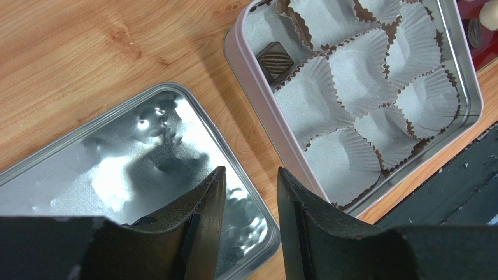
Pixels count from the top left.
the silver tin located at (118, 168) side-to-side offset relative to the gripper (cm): left: 10.5
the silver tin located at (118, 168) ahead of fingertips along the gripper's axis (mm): 29
